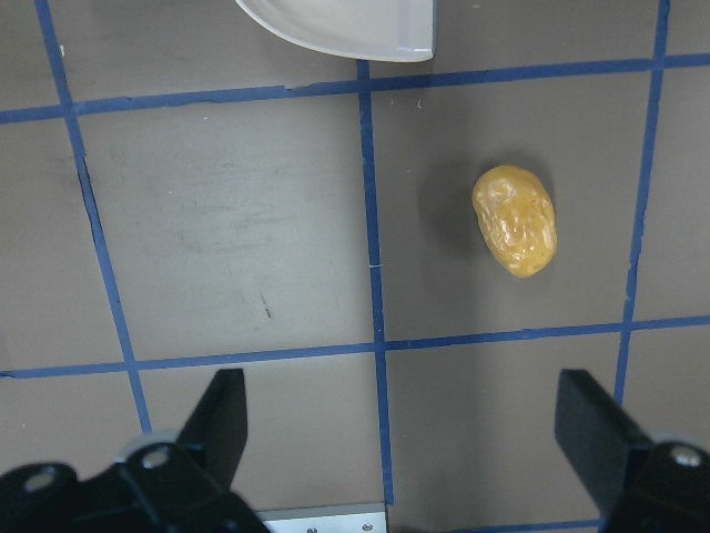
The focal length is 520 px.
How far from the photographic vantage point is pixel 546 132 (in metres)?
0.438

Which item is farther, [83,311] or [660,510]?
[83,311]

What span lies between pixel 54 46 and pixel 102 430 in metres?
0.356

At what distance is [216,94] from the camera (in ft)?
1.364

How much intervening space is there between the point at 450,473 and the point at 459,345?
153 millimetres

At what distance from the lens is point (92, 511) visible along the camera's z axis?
9.2cm

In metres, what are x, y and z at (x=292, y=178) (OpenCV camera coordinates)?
(-0.061, -0.073, 0.441)

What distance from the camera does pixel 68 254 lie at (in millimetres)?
455

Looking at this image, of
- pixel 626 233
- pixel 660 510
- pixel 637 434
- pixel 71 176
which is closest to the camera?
pixel 660 510

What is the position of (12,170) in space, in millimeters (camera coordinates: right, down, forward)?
(-291, -78, 429)

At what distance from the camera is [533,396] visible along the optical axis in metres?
0.525

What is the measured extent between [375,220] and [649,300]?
0.275 metres

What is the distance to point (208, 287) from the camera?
47.1cm

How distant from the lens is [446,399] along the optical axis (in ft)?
1.711

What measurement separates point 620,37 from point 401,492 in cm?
48.1

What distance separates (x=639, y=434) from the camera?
0.357 feet

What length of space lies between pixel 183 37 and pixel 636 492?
0.421m

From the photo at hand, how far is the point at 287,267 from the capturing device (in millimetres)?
467

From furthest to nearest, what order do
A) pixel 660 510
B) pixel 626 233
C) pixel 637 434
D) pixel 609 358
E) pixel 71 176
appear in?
pixel 609 358 > pixel 626 233 > pixel 71 176 > pixel 637 434 > pixel 660 510

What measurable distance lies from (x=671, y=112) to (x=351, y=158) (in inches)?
10.76

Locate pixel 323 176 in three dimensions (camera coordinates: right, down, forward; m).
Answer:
(-0.035, -0.075, 0.441)

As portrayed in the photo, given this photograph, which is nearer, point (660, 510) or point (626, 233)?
point (660, 510)

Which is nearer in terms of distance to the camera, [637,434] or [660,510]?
[660,510]
